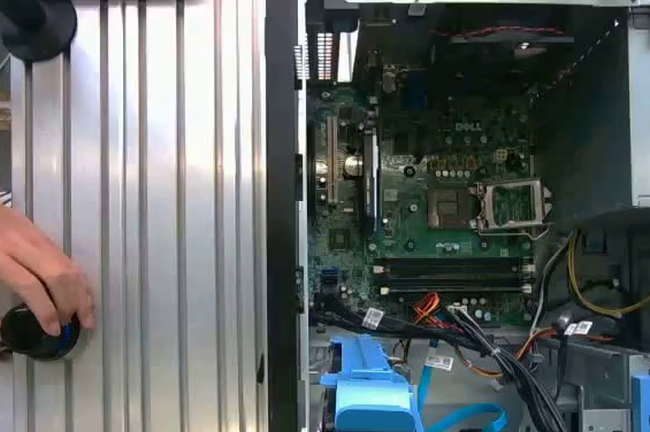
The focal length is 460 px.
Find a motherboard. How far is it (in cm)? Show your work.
Pixel: (425, 197)
Edge pixels: (416, 302), (430, 109)
Apparent size = √((430 - 416)² + (302 - 109)²) = 194 px
Real size ≈ 19.8 cm
Distance from the camera = focal length · real size / apparent size = 460 · 19.8 / 194 = 46.9 cm
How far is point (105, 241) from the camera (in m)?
0.476
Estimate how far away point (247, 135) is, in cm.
48.1
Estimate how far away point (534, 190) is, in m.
0.446
